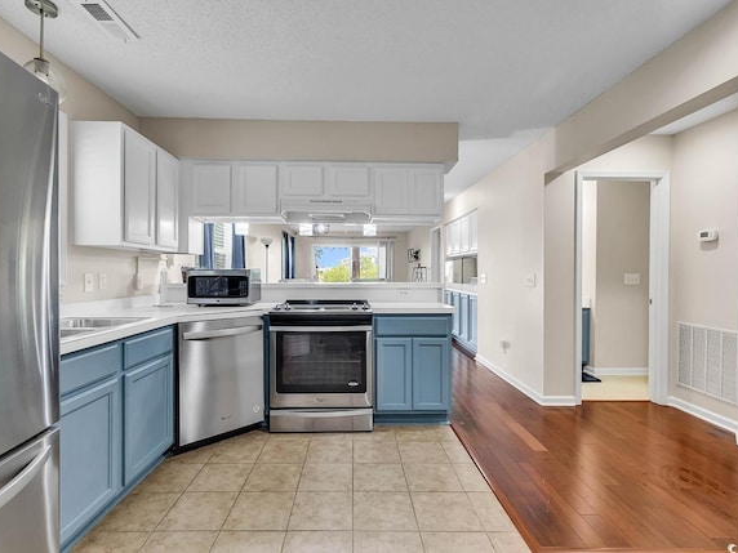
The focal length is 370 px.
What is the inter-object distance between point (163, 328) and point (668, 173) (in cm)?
434

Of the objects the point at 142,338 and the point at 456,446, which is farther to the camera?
the point at 456,446

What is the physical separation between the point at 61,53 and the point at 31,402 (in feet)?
7.31

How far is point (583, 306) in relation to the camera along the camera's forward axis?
457cm

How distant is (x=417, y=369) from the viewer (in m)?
2.95

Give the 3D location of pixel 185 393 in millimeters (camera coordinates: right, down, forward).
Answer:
(-1223, 778, 2434)

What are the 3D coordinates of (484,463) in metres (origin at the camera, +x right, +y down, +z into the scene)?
(0.72, 1.18, 2.40)

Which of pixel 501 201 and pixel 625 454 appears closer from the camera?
pixel 625 454

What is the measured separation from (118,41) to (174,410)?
7.42ft

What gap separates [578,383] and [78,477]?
3.67 metres

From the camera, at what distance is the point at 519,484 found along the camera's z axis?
7.11 feet

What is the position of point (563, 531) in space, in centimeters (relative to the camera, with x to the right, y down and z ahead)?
(90, 119, 179)

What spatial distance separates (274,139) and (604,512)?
3.36m

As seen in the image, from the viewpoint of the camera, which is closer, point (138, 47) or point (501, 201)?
point (138, 47)

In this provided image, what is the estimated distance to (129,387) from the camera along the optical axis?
1929 mm

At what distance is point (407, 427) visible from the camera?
2953 mm

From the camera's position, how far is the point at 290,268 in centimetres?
781

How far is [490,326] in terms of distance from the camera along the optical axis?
472 centimetres

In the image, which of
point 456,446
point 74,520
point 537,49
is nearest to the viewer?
point 74,520

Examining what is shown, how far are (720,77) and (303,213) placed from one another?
2.75 metres

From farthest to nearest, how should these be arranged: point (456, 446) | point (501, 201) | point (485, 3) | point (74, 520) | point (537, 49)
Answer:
point (501, 201) → point (456, 446) → point (537, 49) → point (485, 3) → point (74, 520)

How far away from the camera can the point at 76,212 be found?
2314 millimetres

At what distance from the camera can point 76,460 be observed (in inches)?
61.8
